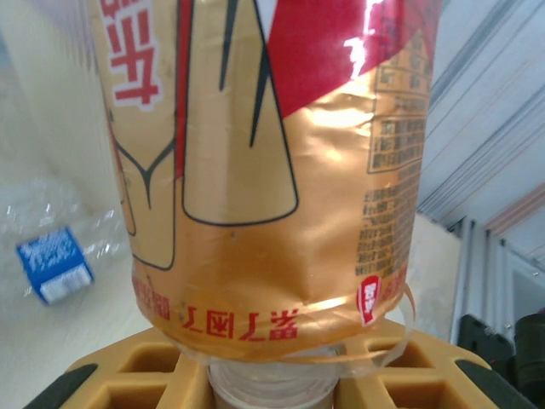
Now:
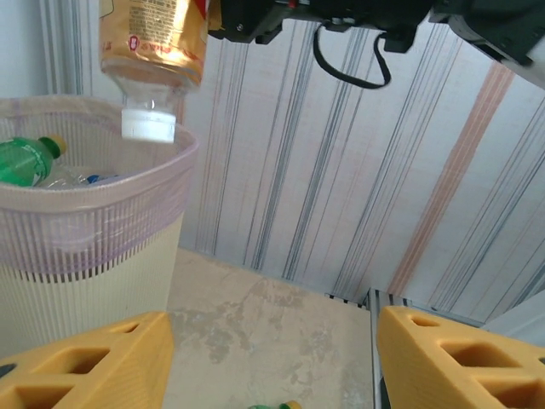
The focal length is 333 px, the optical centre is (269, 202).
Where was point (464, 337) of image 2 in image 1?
on the gripper
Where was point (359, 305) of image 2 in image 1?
[449, 230]
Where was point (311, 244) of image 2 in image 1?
hidden
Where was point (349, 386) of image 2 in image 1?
[424, 312]
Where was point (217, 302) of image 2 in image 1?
hidden
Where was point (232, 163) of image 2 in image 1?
hidden
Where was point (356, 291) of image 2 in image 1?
[446, 215]
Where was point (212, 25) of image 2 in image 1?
moved
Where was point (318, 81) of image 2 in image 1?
out of view
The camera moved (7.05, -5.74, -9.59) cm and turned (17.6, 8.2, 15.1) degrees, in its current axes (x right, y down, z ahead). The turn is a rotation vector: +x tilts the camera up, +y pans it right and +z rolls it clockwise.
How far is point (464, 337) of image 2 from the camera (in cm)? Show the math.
Match in image 1: it moves with the camera, so can't triangulate
Depth ≈ 7.1 cm
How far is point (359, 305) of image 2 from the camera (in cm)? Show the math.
Match in image 1: (449, 230)
Lens distortion: small
Without the rotation = (449, 230) rotated by (-17.6, -8.2, -15.1) degrees = (413, 290)
Disparity in x = 413 - 359 = 54 px
Pixels from centre = 413 - 269 = 144 px
Depth = (focal length * move right - pixels from centre * move ahead) / disparity = (333 * 7.05 - 144 * (-9.59)) / 54 = (2347.65 - (-1380.96)) / 54 = 3728.61 / 54 = 69.0 cm
